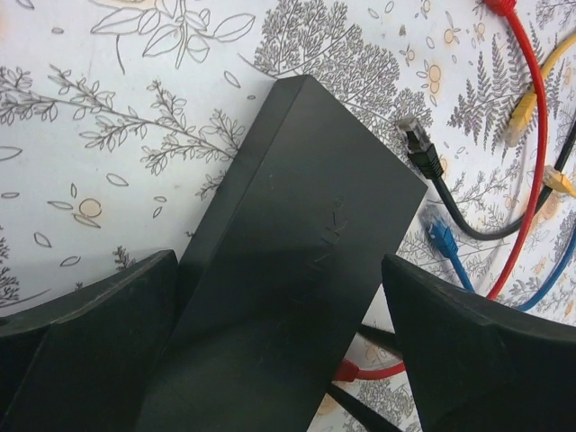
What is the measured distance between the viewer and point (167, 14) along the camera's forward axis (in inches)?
5.12

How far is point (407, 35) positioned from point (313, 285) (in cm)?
14.7

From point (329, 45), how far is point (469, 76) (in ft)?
0.390

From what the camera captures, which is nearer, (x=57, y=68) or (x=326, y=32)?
(x=57, y=68)

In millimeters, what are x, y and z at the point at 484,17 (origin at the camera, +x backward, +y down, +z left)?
(-226, -131, -132)

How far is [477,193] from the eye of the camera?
26.8cm

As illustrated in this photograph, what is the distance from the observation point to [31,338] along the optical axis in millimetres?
65

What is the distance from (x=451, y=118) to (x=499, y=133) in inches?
2.48

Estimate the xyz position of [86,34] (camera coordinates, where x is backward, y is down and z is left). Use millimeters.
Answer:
(-118, -63, 66)

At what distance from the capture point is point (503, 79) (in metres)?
0.253

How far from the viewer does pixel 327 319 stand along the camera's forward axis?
173 millimetres

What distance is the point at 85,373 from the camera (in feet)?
0.271

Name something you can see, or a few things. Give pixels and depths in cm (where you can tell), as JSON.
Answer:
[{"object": "switch", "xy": [297, 271], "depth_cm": 15.6}, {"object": "red plug", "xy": [346, 369]}, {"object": "clear plug", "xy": [411, 137]}, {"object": "blue plug", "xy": [441, 238], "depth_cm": 24.0}]

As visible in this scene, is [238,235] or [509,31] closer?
[238,235]

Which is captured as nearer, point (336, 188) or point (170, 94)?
point (170, 94)

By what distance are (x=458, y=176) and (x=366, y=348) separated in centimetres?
13.7

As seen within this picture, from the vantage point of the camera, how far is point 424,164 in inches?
8.38

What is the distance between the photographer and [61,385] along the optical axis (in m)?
0.074
